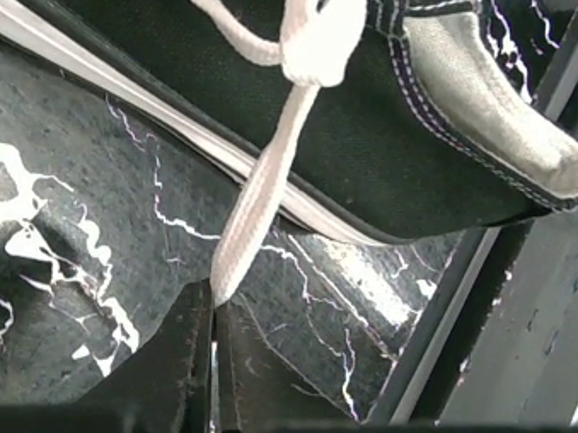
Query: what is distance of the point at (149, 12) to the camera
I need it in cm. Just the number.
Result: 13.9
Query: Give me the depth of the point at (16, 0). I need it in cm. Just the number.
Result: 12.6
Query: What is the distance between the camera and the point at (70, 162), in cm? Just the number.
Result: 16.3
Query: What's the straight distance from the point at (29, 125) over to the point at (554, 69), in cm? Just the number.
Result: 27.1
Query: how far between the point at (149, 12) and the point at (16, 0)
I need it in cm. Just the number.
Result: 2.7
